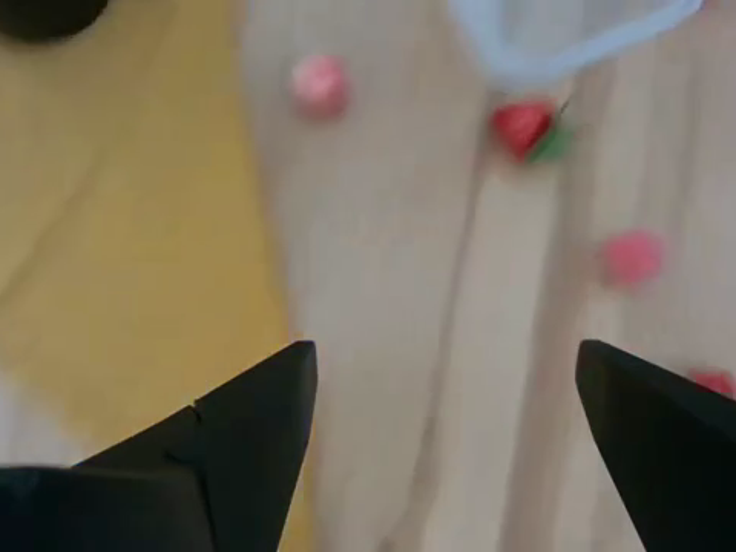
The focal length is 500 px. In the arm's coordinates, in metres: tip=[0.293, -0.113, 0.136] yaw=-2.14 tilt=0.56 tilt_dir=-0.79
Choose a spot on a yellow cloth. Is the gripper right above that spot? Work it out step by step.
Yellow cloth: pixel (92, 247)
Where the gripper would land: (389, 373)
Gap right in the picture ≈ -0.145 m
Gap up in the picture ≈ 0.060 m
Picture right, in the arm's axes = (cos(yaw), sin(yaw)) = (cos(-2.14), sin(-2.14)) = (-0.539, -0.842)
Picture up, in the arm's axes = (-sin(yaw), cos(yaw)) = (0.842, -0.539)
Move = gap right × picture right + gap up × picture up = -0.145 × (-0.539, -0.842) + 0.060 × (0.842, -0.539) = (0.129, 0.090) m
Target = tip + move = (0.293, -0.113) + (0.129, 0.090) = (0.422, -0.023) m
Length of the move = √(0.129² + 0.090²) = 0.157 m
Lined up (within 0.02 m)? 0.157 ≥ 0.02, so no
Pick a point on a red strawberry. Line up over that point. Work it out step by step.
Red strawberry: pixel (522, 121)
Where the gripper would land: (389, 373)
Gap right in the picture ≈ 0.071 m
Gap up in the picture ≈ 0.133 m
Picture right, in the arm's axes = (cos(yaw), sin(yaw)) = (cos(-2.14), sin(-2.14)) = (-0.539, -0.842)
Picture up, in the arm's axes = (-sin(yaw), cos(yaw)) = (0.842, -0.539)
Move = gap right × picture right + gap up × picture up = 0.071 × (-0.539, -0.842) + 0.133 × (0.842, -0.539) = (0.074, -0.131) m
Target = tip + move = (0.293, -0.113) + (0.074, -0.131) = (0.367, -0.244) m
Length of the move = √(0.074² + (-0.131)²) = 0.150 m
Lined up before moving (within 0.02 m)? 0.150 ≥ 0.02, so no
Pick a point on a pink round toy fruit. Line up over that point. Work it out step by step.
Pink round toy fruit: pixel (321, 86)
Where the gripper would land: (389, 373)
Gap right in the picture ≈ -0.037 m
Gap up in the picture ≈ 0.153 m
Picture right, in the arm's axes = (cos(yaw), sin(yaw)) = (cos(-2.14), sin(-2.14)) = (-0.539, -0.842)
Picture up, in the arm's axes = (-sin(yaw), cos(yaw)) = (0.842, -0.539)
Move = gap right × picture right + gap up × picture up = -0.037 × (-0.539, -0.842) + 0.153 × (0.842, -0.539) = (0.149, -0.051) m
Target = tip + move = (0.293, -0.113) + (0.149, -0.051) = (0.442, -0.164) m
Length of the move = √(0.149² + (-0.051)²) = 0.157 m
Lined up before moving (within 0.02 m)? 0.157 ≥ 0.02, so no
